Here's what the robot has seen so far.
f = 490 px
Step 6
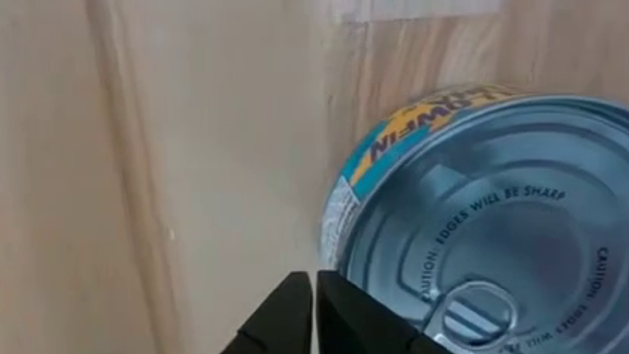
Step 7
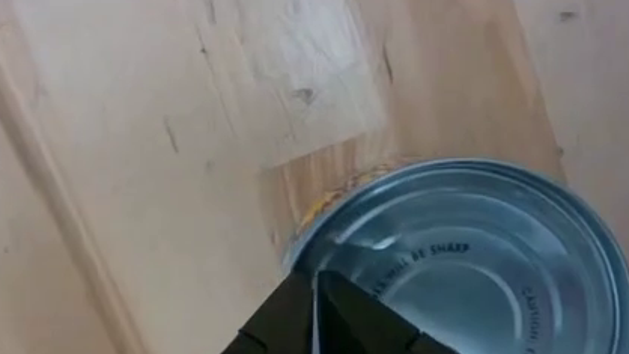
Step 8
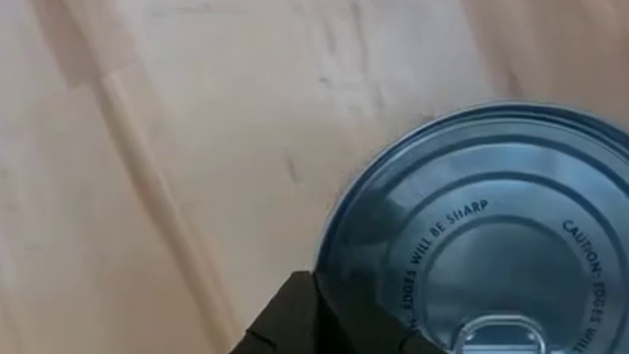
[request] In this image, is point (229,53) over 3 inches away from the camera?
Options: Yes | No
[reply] Yes
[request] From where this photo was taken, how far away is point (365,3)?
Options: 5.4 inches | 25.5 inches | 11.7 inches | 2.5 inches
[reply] 5.4 inches
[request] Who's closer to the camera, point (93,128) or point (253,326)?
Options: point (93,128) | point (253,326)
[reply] point (253,326)
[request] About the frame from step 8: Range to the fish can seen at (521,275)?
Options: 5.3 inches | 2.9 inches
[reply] 5.3 inches
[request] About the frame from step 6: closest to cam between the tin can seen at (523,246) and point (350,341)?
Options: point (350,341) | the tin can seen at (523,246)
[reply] point (350,341)
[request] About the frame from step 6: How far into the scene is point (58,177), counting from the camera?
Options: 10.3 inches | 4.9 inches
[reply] 4.9 inches
